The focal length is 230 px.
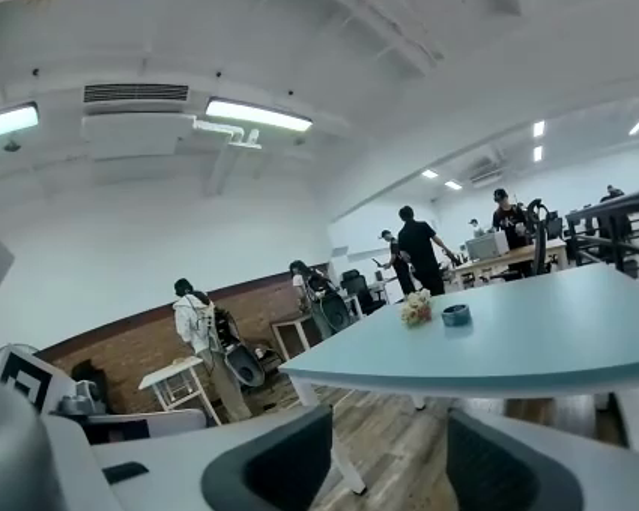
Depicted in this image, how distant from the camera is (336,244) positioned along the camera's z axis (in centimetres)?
447.8

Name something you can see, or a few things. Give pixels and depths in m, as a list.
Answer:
- tape [456, 314]: 0.562 m

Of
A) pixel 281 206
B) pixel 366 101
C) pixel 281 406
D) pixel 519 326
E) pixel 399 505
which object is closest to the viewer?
pixel 519 326

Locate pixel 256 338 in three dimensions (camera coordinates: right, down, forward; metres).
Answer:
(-0.957, 1.172, 3.247)

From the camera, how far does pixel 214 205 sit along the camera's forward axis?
11.313 ft

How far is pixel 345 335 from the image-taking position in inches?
38.56

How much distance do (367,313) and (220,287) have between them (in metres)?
2.392

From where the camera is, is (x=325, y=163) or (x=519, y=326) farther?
(x=325, y=163)

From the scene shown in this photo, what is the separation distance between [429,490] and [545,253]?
1471mm

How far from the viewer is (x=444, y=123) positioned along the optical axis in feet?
8.152

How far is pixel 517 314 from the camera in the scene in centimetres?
44.9

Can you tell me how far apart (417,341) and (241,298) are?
10.217 feet

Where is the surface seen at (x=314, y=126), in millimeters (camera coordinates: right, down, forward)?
(-132, -1858, 3271)

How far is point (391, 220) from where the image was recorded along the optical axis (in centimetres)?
592.6

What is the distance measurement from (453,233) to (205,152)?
551.1cm

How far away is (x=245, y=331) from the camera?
10.519 feet

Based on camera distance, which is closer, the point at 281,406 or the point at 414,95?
the point at 281,406

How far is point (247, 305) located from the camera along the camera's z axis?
3.339 m
